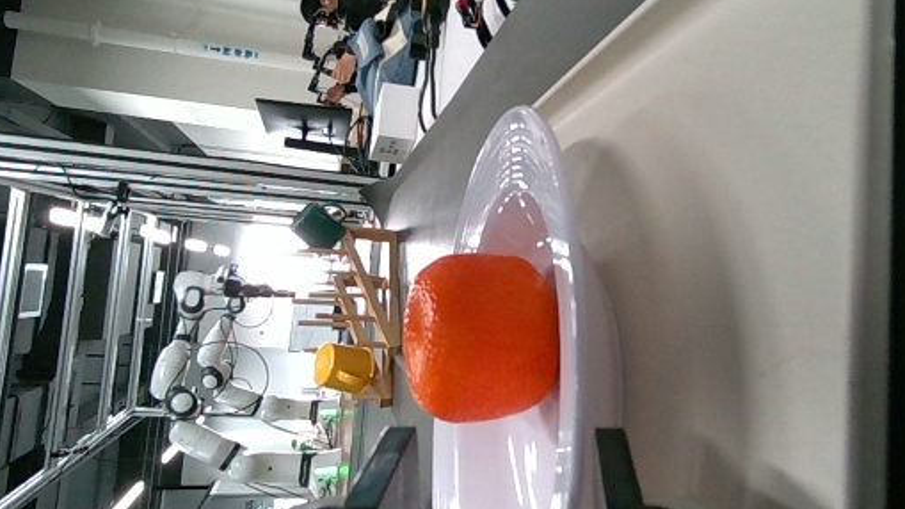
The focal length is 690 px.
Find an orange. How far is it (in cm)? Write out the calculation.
Position in the image: (482, 315)
Opposite edges: (480, 255), (480, 419)
Span in the image = 419 - 255 = 164 px
Real span: about 6.2 cm
Depth = focal length * real span / span in the image = 690 * 6.2 / 164 = 26.1 cm
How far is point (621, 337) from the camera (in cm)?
22.9
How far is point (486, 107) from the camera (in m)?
0.520
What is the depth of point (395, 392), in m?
0.938
